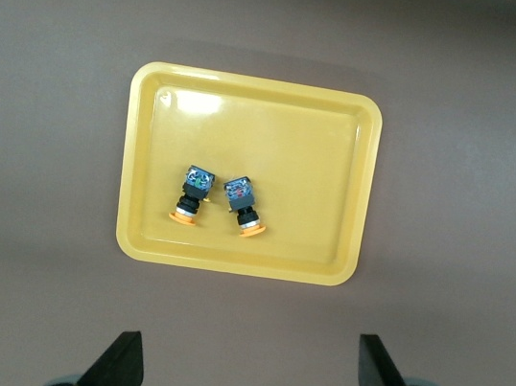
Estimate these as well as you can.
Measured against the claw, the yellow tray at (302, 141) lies right.
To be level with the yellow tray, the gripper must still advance 37 centimetres.
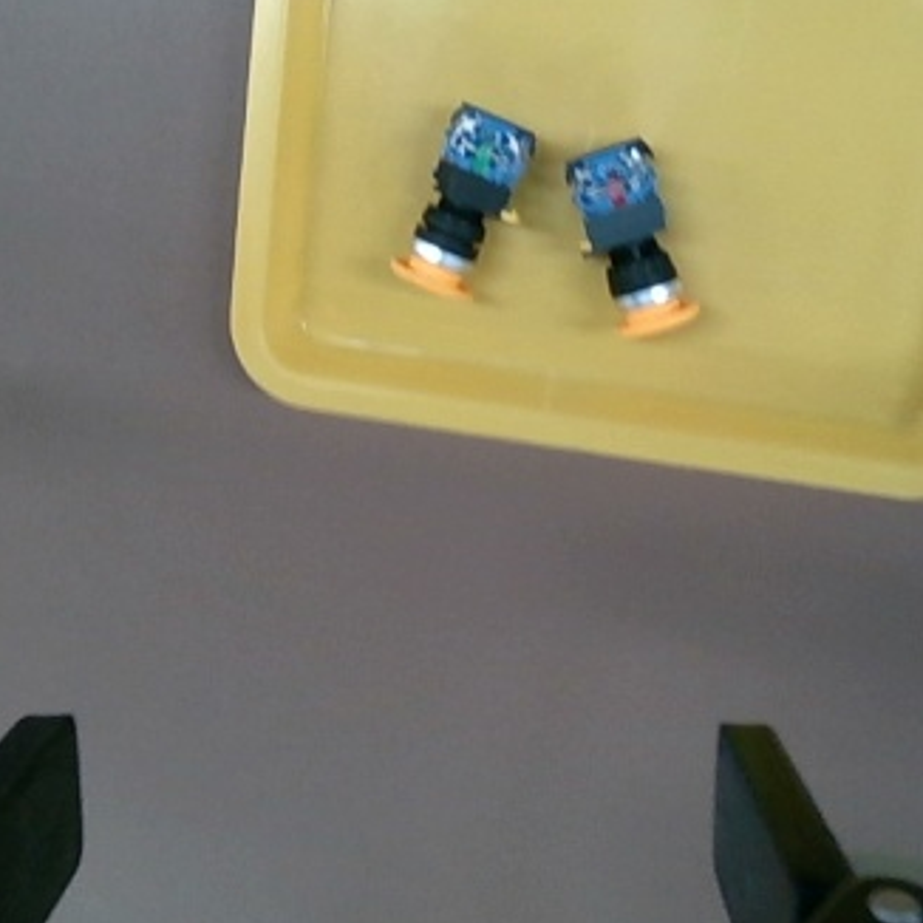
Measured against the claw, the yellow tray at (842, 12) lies right.
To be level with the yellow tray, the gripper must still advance 31 centimetres.
